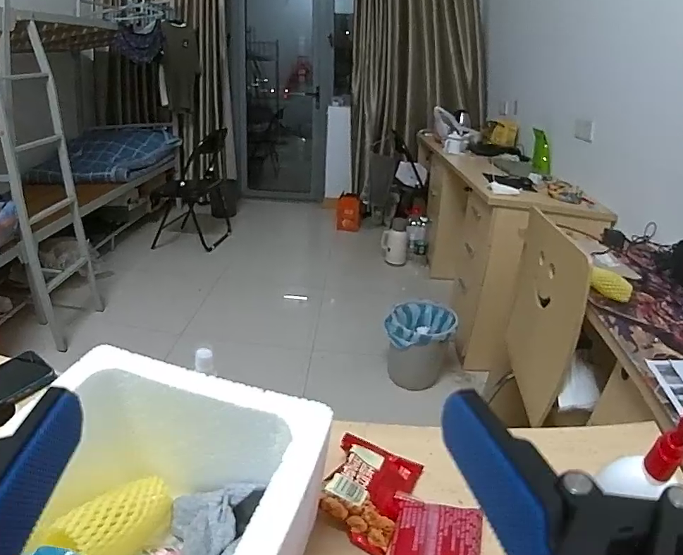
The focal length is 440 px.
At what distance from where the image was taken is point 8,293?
1753mm

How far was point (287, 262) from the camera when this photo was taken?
102.88 inches

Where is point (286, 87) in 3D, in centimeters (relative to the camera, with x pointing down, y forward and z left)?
(-160.2, 339.3, 42.1)

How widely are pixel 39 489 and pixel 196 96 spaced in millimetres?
3672

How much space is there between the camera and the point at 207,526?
0.241m

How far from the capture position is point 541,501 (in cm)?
7.1

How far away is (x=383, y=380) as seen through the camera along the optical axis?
1.672 meters

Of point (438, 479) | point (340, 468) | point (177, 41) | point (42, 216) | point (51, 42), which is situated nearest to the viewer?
point (340, 468)

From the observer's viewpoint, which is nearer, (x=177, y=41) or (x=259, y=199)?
(x=177, y=41)

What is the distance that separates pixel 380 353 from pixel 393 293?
1.859 ft

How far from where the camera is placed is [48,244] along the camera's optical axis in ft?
6.348

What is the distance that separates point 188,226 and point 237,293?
3.779 feet

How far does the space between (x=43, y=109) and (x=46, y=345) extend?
214.3 cm

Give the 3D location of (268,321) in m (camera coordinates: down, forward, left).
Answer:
(0.207, 1.983, 0.334)

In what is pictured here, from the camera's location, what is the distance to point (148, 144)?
2930 millimetres

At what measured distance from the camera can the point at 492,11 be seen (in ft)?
8.955

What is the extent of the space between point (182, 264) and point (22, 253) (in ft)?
3.388

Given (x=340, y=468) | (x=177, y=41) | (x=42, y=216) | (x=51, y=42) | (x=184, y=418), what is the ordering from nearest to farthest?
1. (x=184, y=418)
2. (x=340, y=468)
3. (x=42, y=216)
4. (x=51, y=42)
5. (x=177, y=41)

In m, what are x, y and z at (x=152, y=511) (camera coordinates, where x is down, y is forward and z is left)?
(0.168, 0.251, 0.125)

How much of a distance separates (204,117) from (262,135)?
0.529 metres

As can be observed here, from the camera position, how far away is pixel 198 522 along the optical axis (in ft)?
0.815

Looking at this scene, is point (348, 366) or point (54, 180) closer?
point (348, 366)
